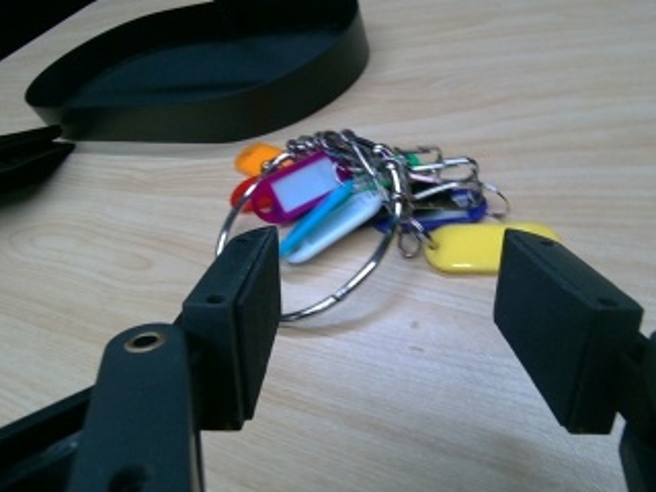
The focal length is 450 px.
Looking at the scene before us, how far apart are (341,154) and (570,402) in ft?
0.46

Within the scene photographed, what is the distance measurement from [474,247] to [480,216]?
18mm

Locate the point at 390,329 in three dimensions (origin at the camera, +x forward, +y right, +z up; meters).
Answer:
(0.154, 0.022, -0.029)

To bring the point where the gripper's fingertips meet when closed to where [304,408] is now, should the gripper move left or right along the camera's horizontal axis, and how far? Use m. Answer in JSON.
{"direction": "left", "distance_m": 0.022}

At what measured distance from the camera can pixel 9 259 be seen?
262 millimetres

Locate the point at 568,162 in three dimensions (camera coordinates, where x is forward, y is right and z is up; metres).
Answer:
(0.181, 0.101, 0.035)

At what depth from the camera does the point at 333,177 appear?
0.20 meters

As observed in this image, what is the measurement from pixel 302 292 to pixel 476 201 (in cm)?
7.8

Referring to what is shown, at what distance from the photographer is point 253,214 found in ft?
0.72

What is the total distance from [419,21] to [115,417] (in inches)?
12.99

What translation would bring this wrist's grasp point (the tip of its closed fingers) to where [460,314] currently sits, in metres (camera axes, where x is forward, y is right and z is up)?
(0.038, 0.030, -0.017)

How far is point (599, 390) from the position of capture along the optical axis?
7.1 centimetres

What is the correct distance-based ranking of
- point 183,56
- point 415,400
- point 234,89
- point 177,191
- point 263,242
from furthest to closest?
1. point 183,56
2. point 234,89
3. point 177,191
4. point 415,400
5. point 263,242

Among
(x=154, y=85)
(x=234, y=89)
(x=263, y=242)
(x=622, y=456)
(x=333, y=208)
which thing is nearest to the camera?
(x=622, y=456)

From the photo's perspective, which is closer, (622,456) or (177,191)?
(622,456)

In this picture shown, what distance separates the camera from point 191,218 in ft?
0.77

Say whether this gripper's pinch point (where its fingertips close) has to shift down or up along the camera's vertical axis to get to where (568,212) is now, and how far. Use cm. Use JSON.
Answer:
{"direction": "up", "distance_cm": 1.9}

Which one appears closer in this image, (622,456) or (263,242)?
(622,456)

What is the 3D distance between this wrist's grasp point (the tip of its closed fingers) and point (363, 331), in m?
0.05

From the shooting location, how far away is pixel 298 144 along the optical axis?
0.20 m

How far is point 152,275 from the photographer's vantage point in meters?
0.21

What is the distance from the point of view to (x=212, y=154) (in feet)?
0.90

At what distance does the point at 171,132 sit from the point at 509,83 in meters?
0.21

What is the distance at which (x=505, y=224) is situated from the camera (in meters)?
0.17

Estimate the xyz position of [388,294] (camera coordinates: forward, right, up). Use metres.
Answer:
(0.164, 0.023, -0.018)

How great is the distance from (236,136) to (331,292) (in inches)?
5.53
